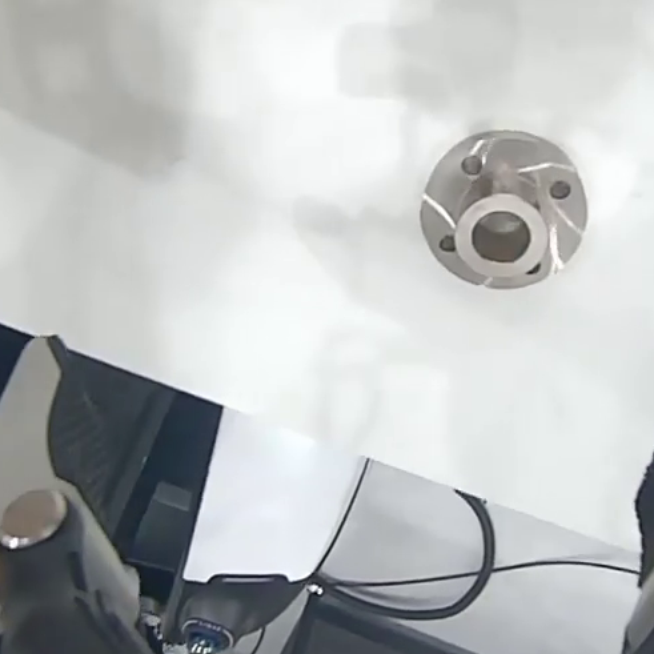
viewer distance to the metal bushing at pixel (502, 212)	205 mm
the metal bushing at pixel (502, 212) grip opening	57 mm
